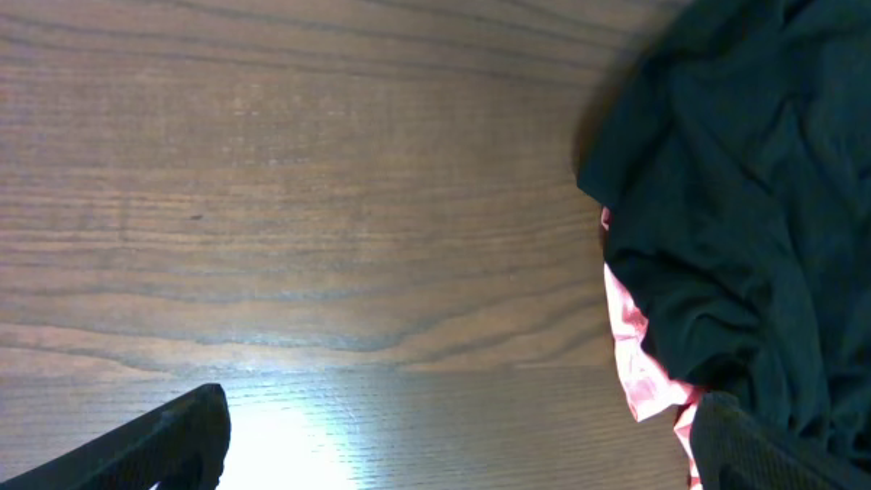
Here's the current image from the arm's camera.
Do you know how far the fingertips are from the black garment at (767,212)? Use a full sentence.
The separation between the fingertips and the black garment at (767,212) measures 28.7 cm.
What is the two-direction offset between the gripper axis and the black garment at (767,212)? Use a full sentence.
The sideways and vertical offset from the gripper's axis to the black garment at (767,212) is 19.4 cm right and 2.8 cm down.
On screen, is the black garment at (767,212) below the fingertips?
No.
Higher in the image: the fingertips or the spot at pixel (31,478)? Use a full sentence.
The fingertips are higher in the image.
